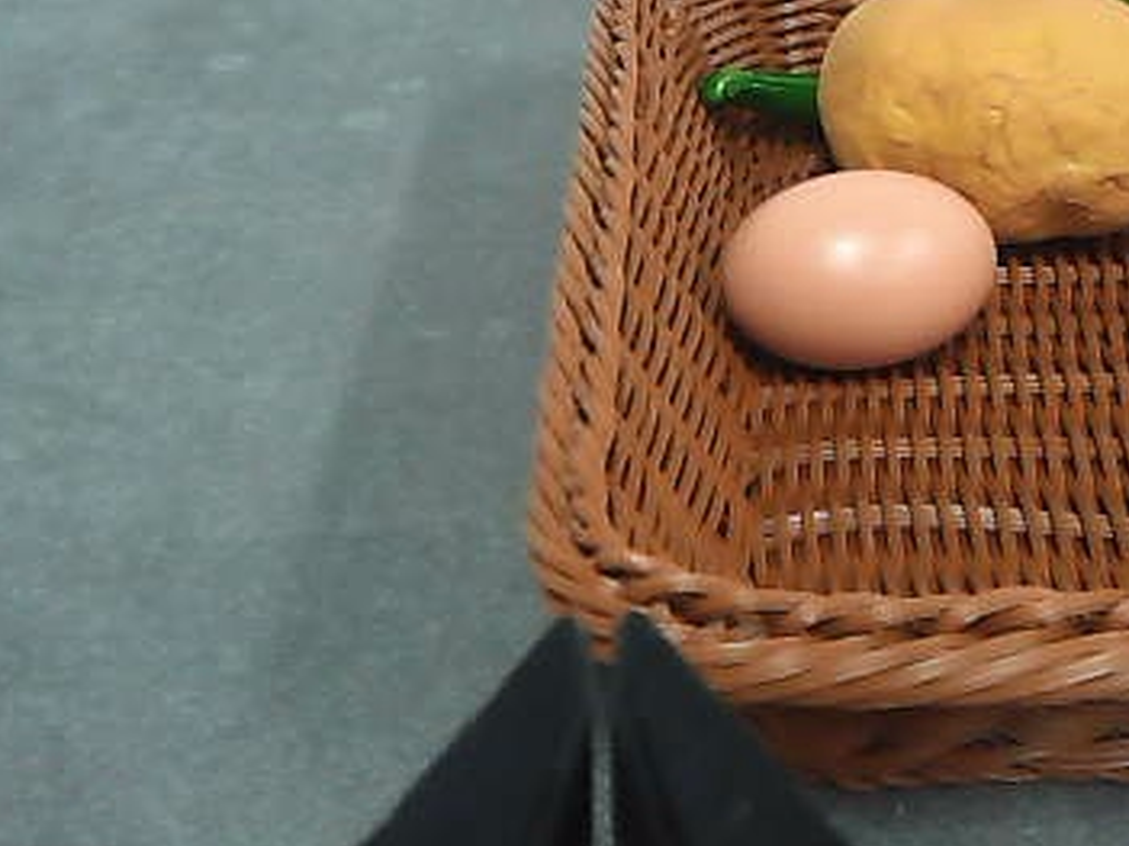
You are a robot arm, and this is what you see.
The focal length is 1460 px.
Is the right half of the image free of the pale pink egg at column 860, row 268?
no
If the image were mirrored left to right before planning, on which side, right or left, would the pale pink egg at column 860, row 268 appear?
left
